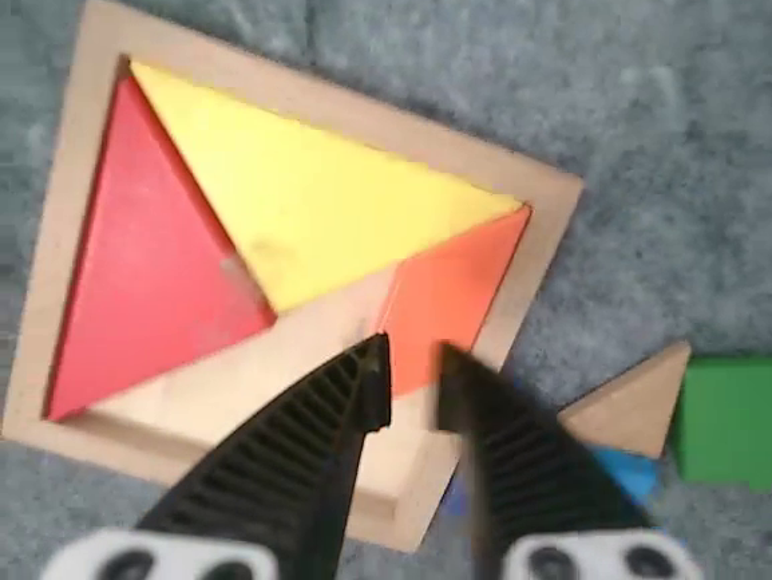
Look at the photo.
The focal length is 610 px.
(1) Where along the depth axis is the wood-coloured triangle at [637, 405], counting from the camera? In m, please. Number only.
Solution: 0.170
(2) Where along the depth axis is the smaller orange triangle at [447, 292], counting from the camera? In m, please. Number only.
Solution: 0.158
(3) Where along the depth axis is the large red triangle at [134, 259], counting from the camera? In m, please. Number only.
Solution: 0.154
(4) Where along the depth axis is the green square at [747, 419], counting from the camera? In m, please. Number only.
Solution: 0.168
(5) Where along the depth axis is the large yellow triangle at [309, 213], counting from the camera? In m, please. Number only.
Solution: 0.151
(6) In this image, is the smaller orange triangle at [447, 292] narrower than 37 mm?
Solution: Yes
